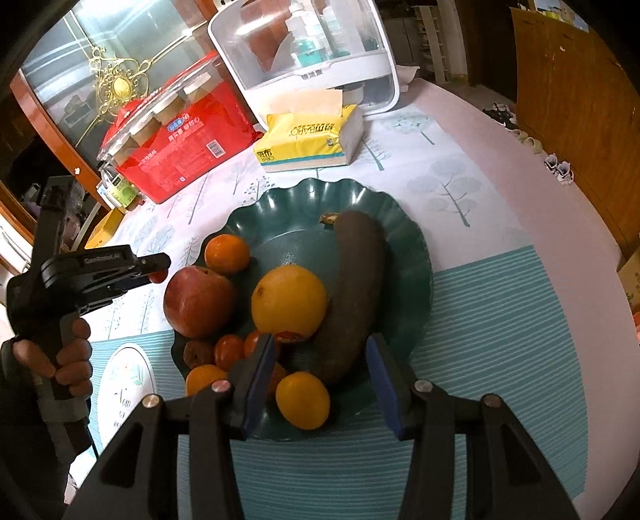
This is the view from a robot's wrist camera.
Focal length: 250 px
Q1. Now find how far the spot at pixel (510, 376) is from the spot at pixel (220, 232). Use cm.
A1. 30.8 cm

Q2. Give the depth of the spot at pixel (369, 171) relative to the camera. Use cm.
A2. 26.4 cm

Q3. the spot at pixel (179, 345) or the spot at pixel (243, 234) nearer to camera
A3. the spot at pixel (179, 345)

